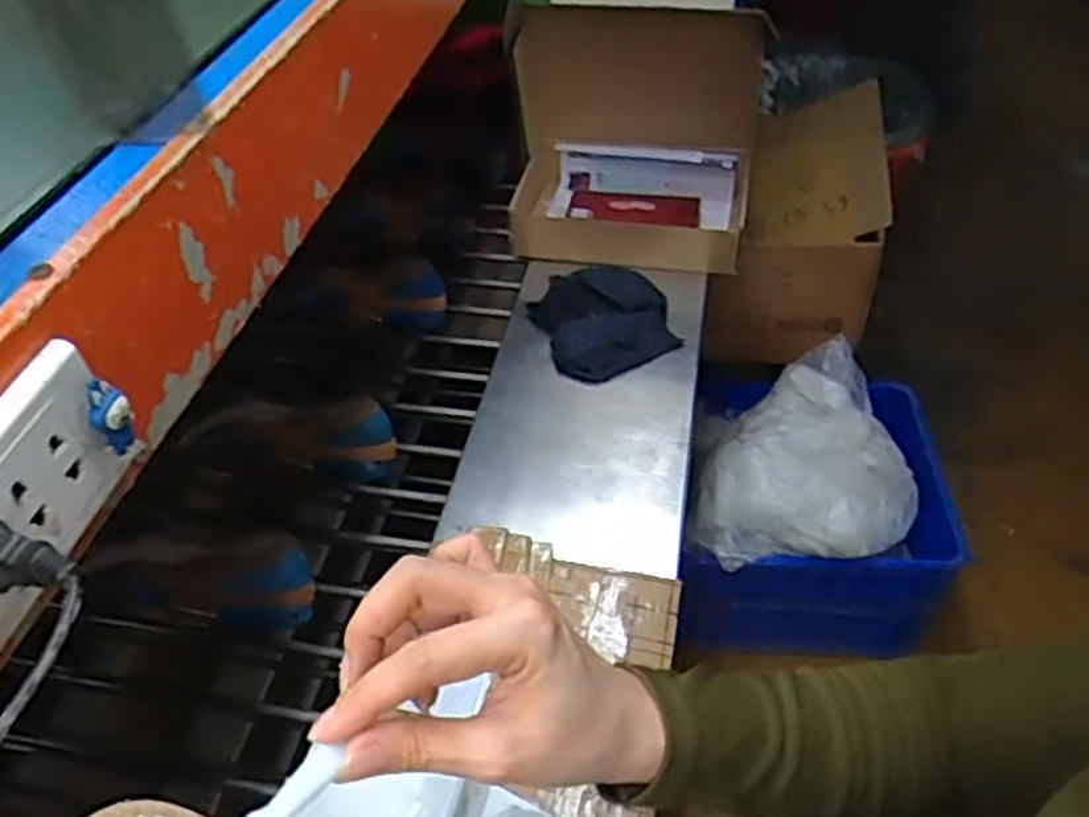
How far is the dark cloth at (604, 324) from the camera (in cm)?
99.7
